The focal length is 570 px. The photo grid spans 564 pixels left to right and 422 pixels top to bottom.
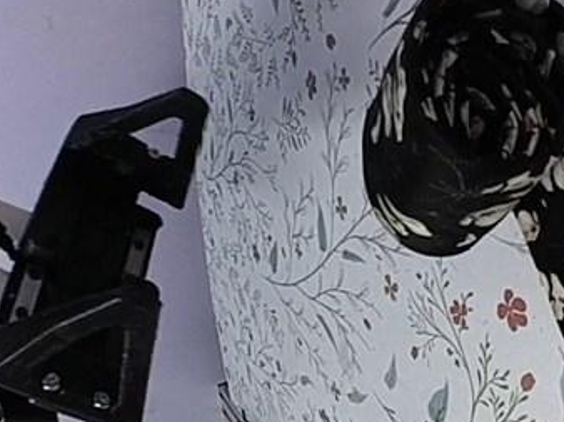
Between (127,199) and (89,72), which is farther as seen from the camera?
(89,72)

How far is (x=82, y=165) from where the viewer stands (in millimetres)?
271

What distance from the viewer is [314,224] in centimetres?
37.6

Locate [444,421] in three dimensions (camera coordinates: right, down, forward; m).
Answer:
(0.077, 0.104, 0.260)

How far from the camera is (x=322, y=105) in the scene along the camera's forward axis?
0.334 meters

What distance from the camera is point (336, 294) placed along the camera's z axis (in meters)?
0.360

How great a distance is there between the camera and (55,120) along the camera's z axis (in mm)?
721

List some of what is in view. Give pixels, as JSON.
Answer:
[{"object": "black tie", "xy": [526, 145]}]

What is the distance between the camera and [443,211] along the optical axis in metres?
0.157

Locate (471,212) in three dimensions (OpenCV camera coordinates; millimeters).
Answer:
(53, 1, 155)

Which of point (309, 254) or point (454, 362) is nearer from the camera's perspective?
point (454, 362)

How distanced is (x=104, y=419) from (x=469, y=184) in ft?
0.536

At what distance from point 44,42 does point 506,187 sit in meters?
0.711

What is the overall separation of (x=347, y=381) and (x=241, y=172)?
0.757ft

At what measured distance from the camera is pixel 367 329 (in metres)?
0.325

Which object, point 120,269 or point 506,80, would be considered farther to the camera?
point 120,269

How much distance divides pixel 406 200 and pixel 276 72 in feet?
0.855

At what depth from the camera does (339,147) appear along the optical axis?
321 millimetres
